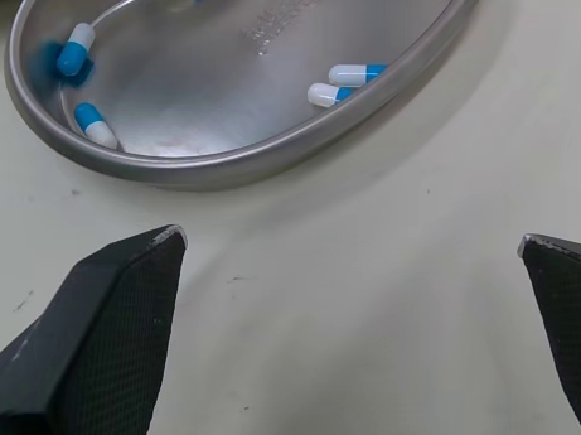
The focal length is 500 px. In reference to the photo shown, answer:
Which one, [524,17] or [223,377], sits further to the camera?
[524,17]

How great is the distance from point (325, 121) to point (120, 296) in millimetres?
79

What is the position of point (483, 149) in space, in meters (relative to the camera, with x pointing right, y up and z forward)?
(0.060, 0.021, 0.150)

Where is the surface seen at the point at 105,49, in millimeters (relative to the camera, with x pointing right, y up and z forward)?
(-67, 60, 180)

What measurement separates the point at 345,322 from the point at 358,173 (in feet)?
0.15

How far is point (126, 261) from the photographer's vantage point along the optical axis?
74mm

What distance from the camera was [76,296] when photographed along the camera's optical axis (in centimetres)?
6.7

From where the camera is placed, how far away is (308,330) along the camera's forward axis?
133 mm

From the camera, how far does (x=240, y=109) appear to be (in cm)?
16.6

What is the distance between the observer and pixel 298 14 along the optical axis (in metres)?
0.18

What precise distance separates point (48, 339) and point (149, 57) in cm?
13.9

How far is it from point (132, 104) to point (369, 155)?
0.272ft

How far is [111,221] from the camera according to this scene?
0.16 meters

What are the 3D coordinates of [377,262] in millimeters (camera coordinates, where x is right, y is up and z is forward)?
(25, -13, 139)

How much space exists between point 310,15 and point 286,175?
0.07m

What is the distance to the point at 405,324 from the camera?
130mm

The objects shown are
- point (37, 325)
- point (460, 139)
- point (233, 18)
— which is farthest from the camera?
point (233, 18)

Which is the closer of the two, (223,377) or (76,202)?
(223,377)

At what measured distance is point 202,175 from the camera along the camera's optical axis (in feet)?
0.43

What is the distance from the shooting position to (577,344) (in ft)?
0.26

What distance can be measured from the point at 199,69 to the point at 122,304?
12.5 cm

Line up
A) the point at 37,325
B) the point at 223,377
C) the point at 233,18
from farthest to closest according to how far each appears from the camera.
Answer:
1. the point at 233,18
2. the point at 223,377
3. the point at 37,325
